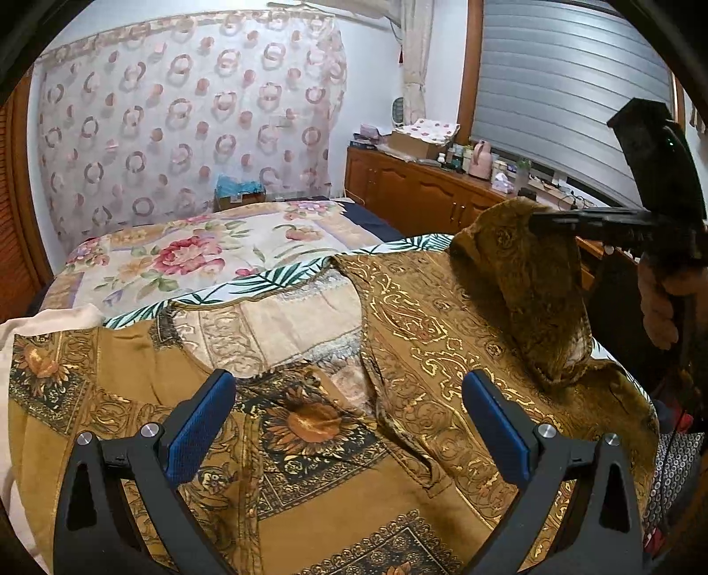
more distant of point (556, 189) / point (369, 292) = Point (556, 189)
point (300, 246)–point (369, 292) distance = 28.1 inches
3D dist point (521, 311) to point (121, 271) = 42.3 inches
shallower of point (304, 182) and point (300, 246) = Point (300, 246)
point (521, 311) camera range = 9.4 inches
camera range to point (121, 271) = 27.8 inches
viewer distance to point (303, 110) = 62.7 inches
